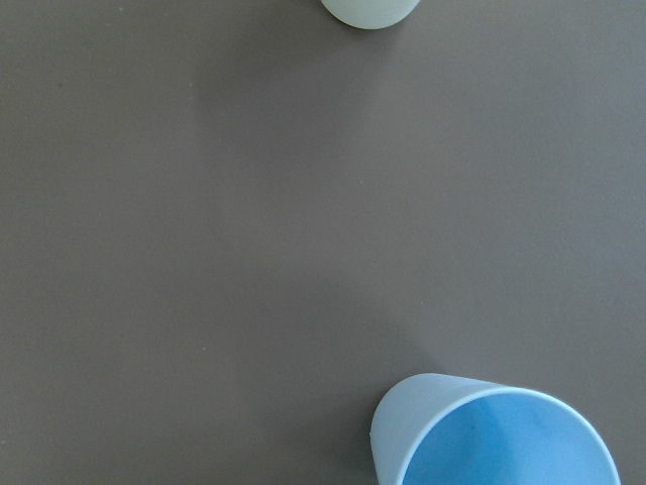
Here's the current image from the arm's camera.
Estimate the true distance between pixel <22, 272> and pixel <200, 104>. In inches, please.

The distance is about 4.5 inches.

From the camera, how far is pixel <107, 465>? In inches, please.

Depth: 8.4 inches.

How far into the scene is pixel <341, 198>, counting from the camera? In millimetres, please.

It's roughly 235 millimetres from the lens.

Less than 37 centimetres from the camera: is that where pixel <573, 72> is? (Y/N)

Y.

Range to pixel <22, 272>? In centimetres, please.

Pixel <22, 272> sits about 21.6 centimetres away.

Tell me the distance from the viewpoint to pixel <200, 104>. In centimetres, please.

I'd say 23.2 centimetres.

